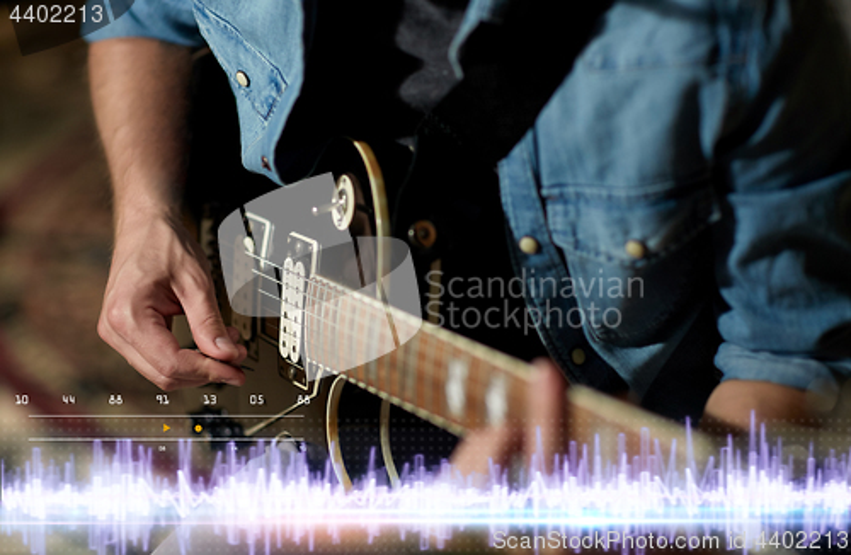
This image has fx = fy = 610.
(1) Work out how far the electric guitar at [382, 312] is from the camera's viewpoint. (Unit: inches) A rough figure will do.
Solution: 15 in
